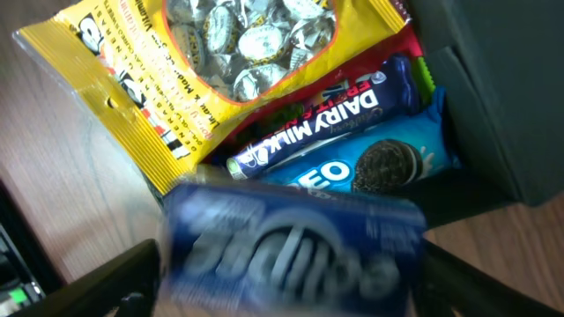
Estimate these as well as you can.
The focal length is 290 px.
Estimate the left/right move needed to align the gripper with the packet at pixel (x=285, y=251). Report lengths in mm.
2 mm right

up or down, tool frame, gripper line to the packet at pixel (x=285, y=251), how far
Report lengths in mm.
17 mm up

